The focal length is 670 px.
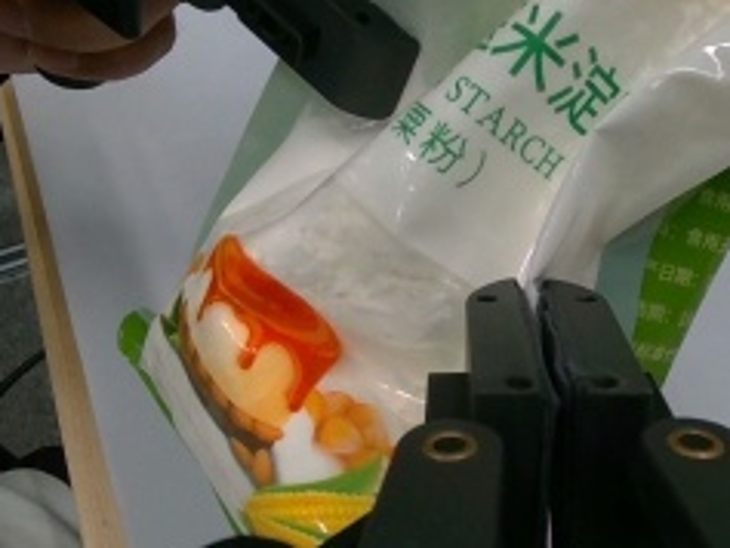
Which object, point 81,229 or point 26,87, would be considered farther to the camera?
point 26,87

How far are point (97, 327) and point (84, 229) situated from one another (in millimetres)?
56

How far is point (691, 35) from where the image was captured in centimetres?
9.3

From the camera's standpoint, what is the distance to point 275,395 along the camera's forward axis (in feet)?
0.370

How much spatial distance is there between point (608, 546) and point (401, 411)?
1.64 inches

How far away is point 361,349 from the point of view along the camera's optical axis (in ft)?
0.365

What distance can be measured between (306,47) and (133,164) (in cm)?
20.5

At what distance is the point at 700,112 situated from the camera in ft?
0.301

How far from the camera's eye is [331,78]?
0.467ft

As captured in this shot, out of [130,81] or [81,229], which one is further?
[130,81]

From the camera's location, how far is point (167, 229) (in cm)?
29.6

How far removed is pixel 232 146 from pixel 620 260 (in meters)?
0.245

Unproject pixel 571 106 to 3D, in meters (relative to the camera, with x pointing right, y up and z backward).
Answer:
(0.031, 0.025, -0.098)

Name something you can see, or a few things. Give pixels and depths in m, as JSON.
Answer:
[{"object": "bag", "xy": [438, 213], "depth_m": 0.108}]

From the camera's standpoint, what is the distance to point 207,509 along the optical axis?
0.210 m

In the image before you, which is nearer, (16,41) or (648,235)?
(648,235)

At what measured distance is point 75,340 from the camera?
26.4cm

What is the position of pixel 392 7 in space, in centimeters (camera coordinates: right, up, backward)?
(0.6, 5.7, -14.4)
